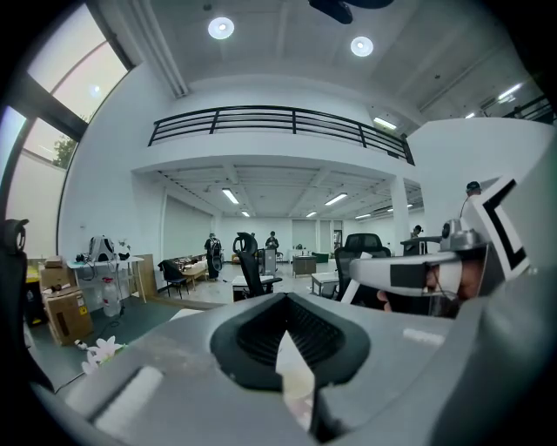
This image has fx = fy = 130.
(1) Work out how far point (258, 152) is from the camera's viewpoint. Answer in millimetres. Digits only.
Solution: 1779
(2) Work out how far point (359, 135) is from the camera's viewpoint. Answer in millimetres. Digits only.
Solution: 2155
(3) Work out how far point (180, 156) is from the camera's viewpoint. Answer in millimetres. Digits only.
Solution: 1664
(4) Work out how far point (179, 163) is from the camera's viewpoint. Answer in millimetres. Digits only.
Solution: 1773
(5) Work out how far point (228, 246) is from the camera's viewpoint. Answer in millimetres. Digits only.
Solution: 5190
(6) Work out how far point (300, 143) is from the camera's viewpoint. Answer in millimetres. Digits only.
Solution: 1839
